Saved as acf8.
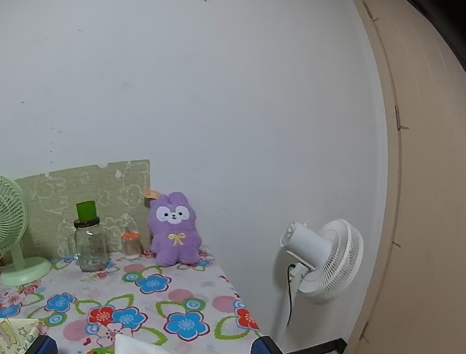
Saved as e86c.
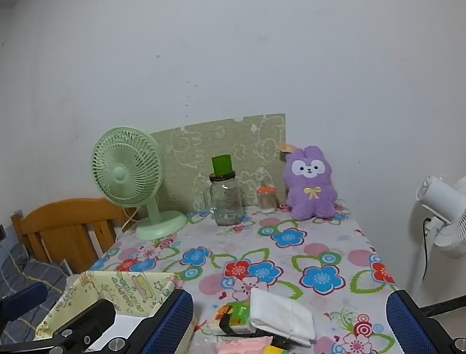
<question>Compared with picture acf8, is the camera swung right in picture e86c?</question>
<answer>no</answer>
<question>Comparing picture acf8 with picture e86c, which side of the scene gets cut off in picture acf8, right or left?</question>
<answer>left</answer>
